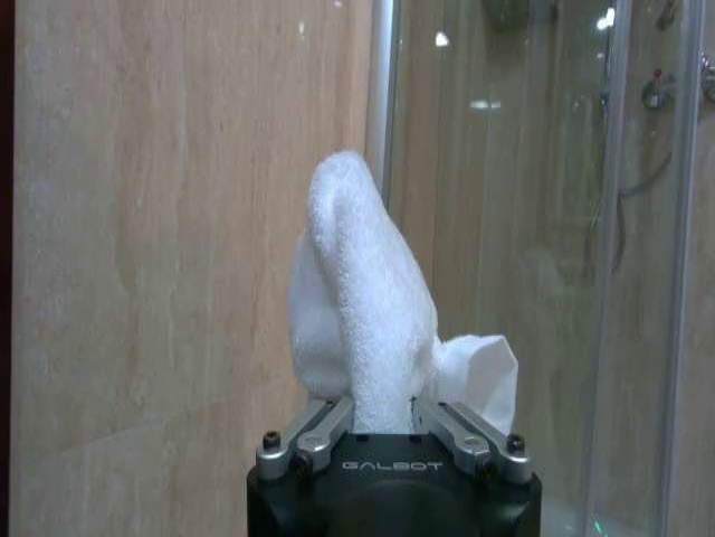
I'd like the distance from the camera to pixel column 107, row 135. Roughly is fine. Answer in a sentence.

From where the picture was taken, pixel column 107, row 135 is about 0.31 meters away.

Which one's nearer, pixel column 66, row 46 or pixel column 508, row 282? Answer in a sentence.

In the depth comparison of pixel column 66, row 46 and pixel column 508, row 282, the closer one is pixel column 66, row 46.

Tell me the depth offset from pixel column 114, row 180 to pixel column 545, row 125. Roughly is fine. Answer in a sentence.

Relative to pixel column 114, row 180, pixel column 545, row 125 is further back by 0.21 meters.

